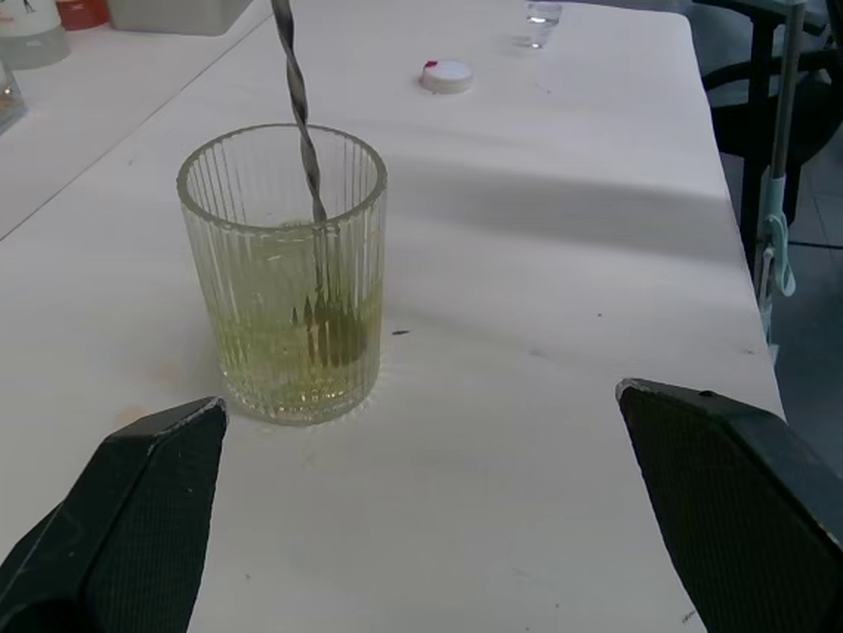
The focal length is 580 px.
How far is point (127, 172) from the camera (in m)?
0.371
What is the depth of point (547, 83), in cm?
46.1
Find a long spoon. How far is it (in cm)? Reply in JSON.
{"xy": [306, 148], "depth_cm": 21.2}
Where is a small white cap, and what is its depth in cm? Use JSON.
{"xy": [447, 73], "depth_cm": 44.8}
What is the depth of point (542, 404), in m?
0.246
